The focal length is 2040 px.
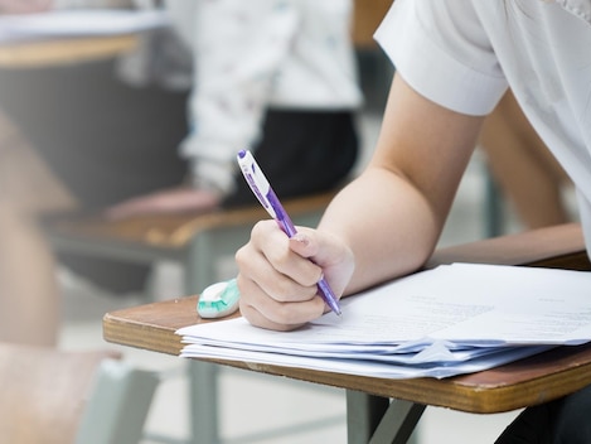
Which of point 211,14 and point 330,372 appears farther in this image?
point 211,14

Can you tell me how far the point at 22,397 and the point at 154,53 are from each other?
2.47m

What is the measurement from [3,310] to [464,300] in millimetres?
2423

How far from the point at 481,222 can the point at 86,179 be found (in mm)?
2789

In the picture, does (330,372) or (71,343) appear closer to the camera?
(330,372)

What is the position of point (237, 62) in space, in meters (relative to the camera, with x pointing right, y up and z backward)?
(-0.10, 0.28, -3.58)

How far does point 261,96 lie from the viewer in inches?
140

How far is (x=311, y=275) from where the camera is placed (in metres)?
1.38

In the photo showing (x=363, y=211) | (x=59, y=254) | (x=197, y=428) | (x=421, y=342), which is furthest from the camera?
(x=59, y=254)

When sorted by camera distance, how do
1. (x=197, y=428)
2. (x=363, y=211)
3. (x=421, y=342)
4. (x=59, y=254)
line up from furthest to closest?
(x=59, y=254), (x=197, y=428), (x=363, y=211), (x=421, y=342)

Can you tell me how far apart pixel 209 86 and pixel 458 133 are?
1.83 metres

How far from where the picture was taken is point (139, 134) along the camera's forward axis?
149 inches

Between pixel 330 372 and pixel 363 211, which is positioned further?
pixel 363 211

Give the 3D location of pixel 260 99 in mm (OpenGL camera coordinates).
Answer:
(-62, 214, -3562)

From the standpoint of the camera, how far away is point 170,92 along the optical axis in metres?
3.86

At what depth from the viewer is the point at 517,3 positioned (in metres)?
1.61

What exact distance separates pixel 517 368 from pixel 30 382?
40 cm

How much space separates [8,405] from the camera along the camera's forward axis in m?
1.46

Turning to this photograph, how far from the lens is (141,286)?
4455 millimetres

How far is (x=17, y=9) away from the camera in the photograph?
377cm

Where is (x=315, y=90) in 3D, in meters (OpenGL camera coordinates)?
(0.04, 0.23, -3.60)

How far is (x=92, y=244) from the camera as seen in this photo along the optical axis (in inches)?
136

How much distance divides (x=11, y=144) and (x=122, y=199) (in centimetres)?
31
